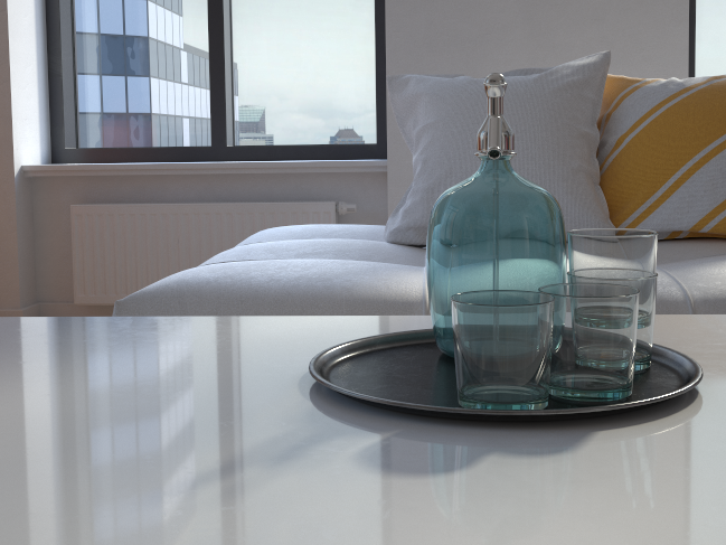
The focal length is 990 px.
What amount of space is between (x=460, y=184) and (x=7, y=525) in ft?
1.69

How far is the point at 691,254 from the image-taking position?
1956 millimetres

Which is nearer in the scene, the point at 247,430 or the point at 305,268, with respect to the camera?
the point at 247,430

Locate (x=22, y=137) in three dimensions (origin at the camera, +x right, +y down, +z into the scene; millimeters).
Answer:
(-1210, -482, 3516)

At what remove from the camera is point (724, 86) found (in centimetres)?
216

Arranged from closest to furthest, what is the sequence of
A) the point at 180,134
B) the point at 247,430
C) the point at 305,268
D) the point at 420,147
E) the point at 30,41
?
the point at 247,430 → the point at 305,268 → the point at 420,147 → the point at 30,41 → the point at 180,134

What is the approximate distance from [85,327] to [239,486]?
592 mm

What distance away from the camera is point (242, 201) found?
11.6ft

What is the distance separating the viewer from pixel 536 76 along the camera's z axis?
224cm

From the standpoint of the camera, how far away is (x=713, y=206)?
6.69 ft

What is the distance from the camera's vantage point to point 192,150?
3737mm

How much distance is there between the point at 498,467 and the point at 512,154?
37 centimetres

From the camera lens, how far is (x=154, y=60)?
383cm

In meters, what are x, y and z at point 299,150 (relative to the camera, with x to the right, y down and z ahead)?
(-0.24, -0.46, 3.71)

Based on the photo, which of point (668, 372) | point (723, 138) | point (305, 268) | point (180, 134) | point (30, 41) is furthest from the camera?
point (180, 134)

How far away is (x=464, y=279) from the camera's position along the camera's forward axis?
0.88 meters

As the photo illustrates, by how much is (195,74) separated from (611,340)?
329 centimetres

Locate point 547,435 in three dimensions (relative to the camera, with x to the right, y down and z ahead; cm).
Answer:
(13, 11, 68)

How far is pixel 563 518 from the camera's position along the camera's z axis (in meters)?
0.53

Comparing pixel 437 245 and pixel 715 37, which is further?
pixel 715 37

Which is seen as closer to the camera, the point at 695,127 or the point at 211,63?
the point at 695,127

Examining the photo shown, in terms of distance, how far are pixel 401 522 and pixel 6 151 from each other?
10.6 ft

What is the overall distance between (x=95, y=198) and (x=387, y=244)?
1.77 metres
